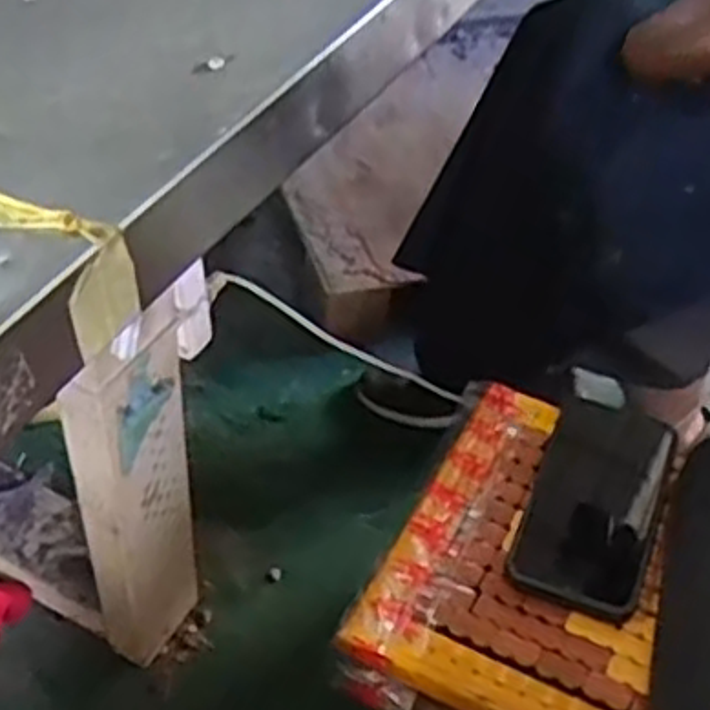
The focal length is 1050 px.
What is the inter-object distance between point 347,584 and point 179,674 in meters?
0.23

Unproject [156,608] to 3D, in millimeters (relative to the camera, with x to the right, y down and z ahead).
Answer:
(-191, 243, 979)

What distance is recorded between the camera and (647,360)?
97.8cm

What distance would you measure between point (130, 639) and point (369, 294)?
59.4cm

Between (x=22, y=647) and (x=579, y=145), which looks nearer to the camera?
(x=579, y=145)

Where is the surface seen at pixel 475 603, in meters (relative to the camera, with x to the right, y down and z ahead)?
(0.073, 0.150, 0.627)

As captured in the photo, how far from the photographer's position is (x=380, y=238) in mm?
1464

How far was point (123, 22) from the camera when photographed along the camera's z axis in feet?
2.02

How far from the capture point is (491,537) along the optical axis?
2.181ft

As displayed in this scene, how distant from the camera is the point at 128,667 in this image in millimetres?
1062

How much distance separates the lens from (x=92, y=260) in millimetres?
461

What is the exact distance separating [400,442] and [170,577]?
0.45m

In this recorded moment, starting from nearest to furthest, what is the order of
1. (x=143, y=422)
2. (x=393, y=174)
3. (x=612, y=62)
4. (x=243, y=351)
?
(x=143, y=422) → (x=612, y=62) → (x=243, y=351) → (x=393, y=174)

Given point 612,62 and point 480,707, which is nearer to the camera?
point 480,707

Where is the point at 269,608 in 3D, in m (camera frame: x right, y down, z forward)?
(-0.096, 0.285, 1.156)

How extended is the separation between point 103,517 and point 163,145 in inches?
17.69

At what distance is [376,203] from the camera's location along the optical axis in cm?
153.1

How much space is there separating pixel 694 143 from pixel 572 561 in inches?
23.49

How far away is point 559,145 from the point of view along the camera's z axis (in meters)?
0.87

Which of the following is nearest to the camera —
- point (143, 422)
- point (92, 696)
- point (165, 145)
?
point (165, 145)

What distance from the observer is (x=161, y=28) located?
24.10 inches

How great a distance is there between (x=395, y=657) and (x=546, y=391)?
32.64 inches

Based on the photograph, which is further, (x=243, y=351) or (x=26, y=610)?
(x=243, y=351)
